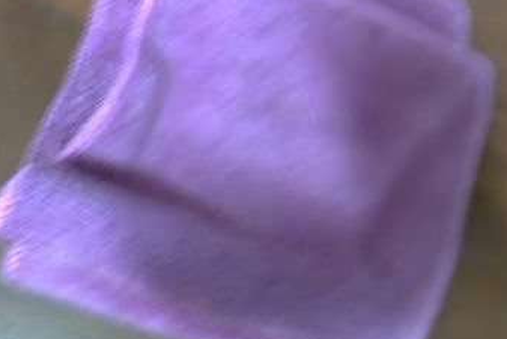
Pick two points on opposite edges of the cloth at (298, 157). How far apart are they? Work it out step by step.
Real size ~ 15.3 cm
Endpoints: (65, 81), (465, 213)
Size in pixels = sqrt((465 - 65)**2 + (213 - 81)**2) = 421 px
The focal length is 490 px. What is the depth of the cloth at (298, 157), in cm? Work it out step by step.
Distance from the camera = focal length * real size / size in pixels = 490 * 15.3 / 421 = 17.8 cm
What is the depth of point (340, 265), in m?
0.177
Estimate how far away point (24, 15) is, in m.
0.182
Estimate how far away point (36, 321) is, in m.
0.169
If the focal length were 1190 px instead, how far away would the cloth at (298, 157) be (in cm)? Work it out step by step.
Distance from the camera = focal length * real size / size in pixels = 1190 * 15.3 / 421 = 43.2 cm
